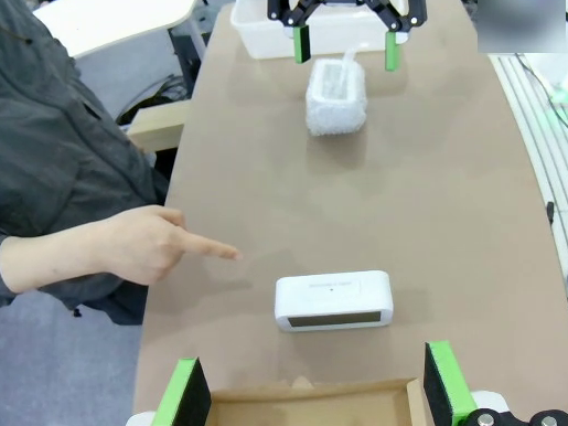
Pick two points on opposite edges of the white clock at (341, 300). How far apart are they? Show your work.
Real span ≈ 13.2 cm
Edge pixels: (275, 304), (392, 297)
Apparent span = sqrt((392 - 275)^2 + (304 - 297)^2) = 117 px
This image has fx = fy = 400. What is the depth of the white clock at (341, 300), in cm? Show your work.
Depth = focal length * real span / apparent span = 400 * 13.2 / 117 = 45.1 cm
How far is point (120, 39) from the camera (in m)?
0.902
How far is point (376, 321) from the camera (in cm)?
48.0
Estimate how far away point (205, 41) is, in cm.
155.3
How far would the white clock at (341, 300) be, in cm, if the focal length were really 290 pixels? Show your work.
Depth = focal length * real span / apparent span = 290 * 13.2 / 117 = 32.7 cm
